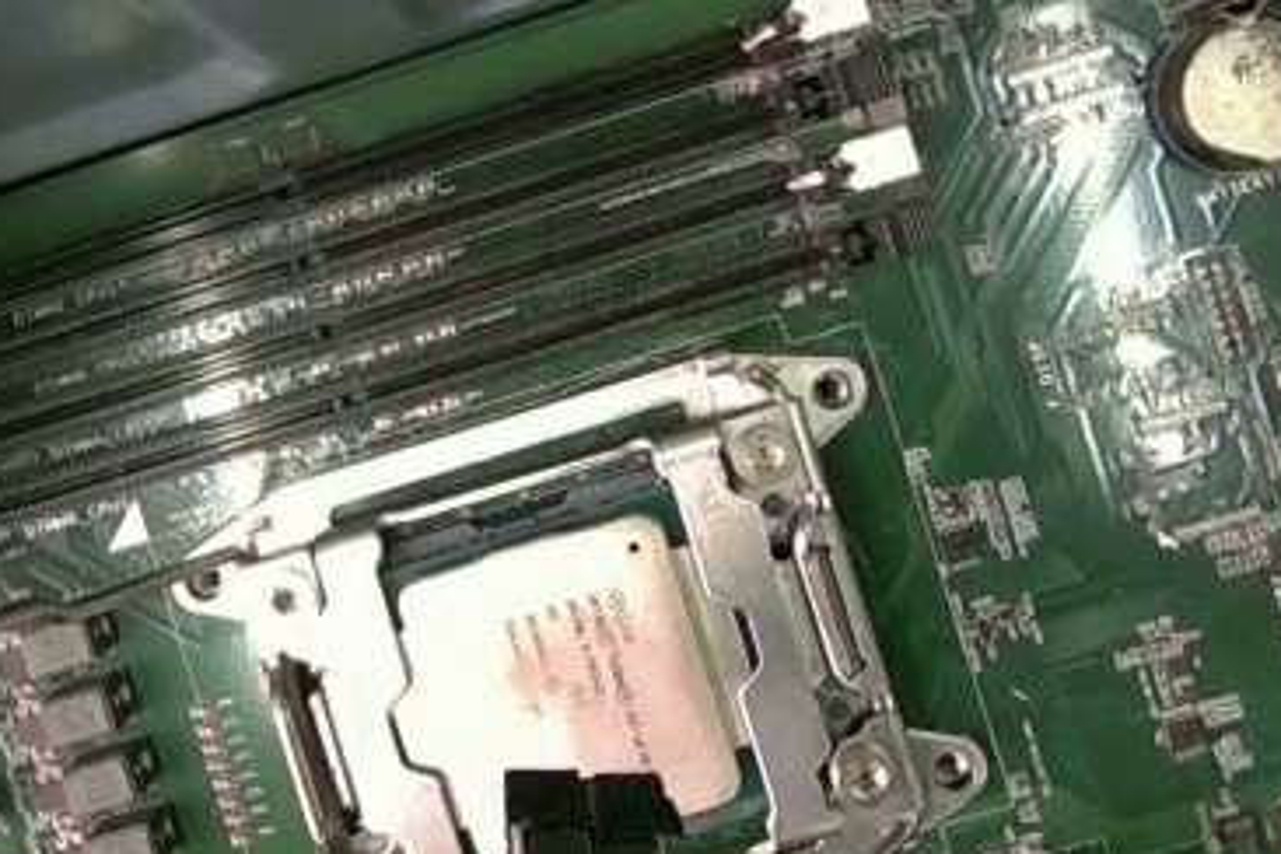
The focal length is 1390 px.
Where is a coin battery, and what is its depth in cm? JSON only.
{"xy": [1244, 85], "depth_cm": 18.6}
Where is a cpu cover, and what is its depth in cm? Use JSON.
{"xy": [817, 579], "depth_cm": 18.8}
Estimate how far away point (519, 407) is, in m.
0.197
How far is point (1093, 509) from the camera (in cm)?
19.3
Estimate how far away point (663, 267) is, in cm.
19.5
